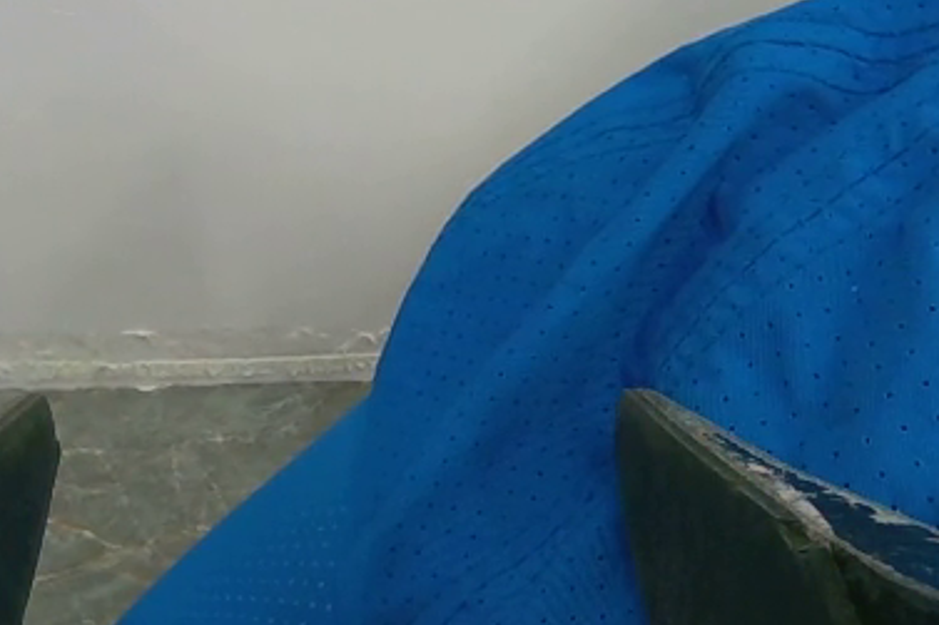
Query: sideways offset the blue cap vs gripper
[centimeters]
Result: right: 8.0
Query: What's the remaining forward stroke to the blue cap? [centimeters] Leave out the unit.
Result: 2.3
